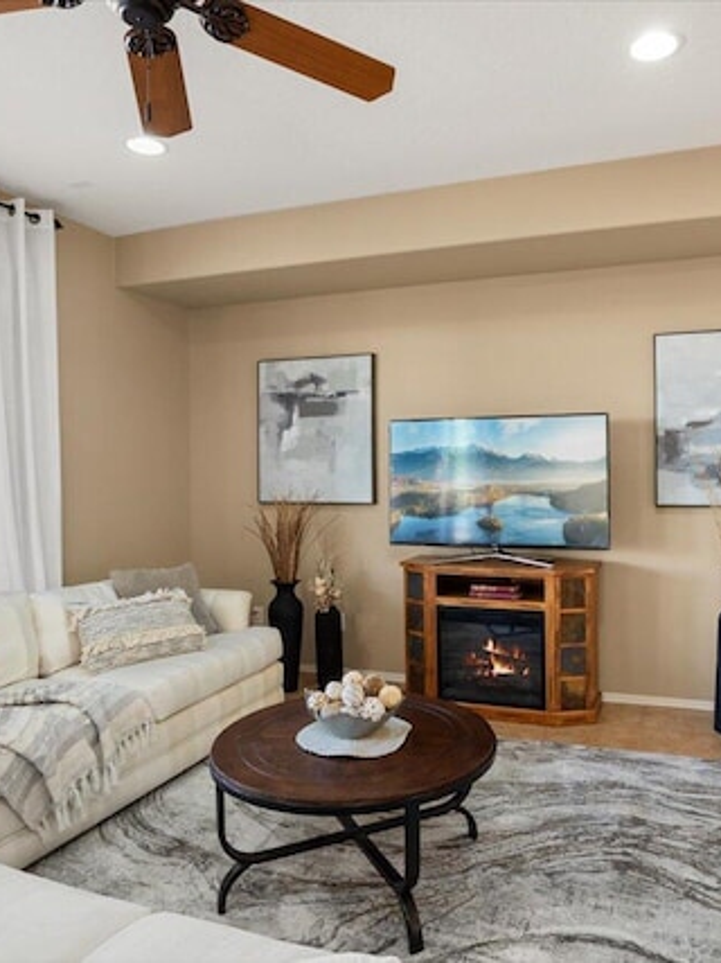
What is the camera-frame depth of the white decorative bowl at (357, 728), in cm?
235.2
